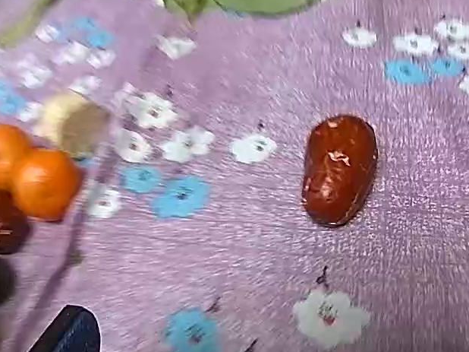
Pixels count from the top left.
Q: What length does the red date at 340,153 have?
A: 1.9 inches
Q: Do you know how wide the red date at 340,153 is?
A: 1.1 inches
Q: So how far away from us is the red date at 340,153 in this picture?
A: 7.4 inches
